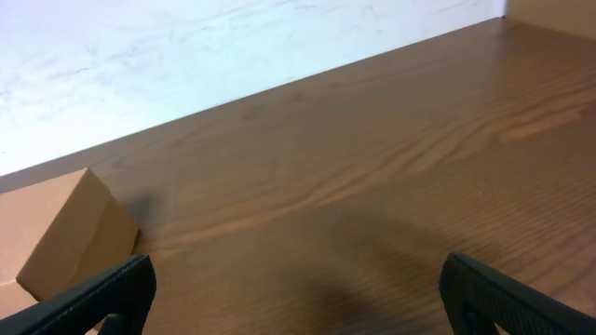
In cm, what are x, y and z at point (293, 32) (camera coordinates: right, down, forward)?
(-0.3, -25.0, 56.1)

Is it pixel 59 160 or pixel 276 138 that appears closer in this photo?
pixel 276 138

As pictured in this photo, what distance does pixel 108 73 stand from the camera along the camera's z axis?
53.7 cm

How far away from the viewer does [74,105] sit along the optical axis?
55.6 cm

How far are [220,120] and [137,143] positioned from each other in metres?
0.163

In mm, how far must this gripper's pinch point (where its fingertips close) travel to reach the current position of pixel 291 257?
200

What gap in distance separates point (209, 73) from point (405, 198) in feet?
1.428

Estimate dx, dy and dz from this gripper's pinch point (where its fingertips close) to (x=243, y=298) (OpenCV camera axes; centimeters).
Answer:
(-4.6, 8.2, 17.2)

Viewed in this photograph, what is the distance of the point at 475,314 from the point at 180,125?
23.01 inches

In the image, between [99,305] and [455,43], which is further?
[455,43]

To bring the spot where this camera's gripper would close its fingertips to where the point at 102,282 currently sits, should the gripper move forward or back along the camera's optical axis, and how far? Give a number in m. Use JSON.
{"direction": "back", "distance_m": 0.022}

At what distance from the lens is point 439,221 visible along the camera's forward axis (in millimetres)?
279

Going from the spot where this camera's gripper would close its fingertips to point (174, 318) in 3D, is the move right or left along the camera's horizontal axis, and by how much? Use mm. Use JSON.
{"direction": "left", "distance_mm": 107}

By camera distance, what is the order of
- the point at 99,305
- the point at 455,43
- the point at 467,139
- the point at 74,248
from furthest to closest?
the point at 455,43
the point at 467,139
the point at 74,248
the point at 99,305

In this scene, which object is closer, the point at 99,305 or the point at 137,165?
the point at 99,305

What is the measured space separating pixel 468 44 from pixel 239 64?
42.9 cm

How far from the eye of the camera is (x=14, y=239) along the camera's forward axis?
0.244m

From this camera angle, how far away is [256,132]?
1.605 feet

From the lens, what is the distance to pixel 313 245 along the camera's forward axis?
0.293m

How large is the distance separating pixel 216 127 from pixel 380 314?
410 millimetres

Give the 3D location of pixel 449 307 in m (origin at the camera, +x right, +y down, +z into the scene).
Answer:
(0.046, 0.042, 0.090)

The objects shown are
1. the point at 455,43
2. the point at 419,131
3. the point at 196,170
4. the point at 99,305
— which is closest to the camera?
the point at 99,305

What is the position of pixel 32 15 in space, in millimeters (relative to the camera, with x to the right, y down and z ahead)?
(-411, -236, 468)

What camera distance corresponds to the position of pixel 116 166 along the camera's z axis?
0.517 m

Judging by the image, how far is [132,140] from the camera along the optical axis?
1.900ft

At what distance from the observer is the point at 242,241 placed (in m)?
0.318

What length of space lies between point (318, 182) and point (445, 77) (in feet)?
0.958
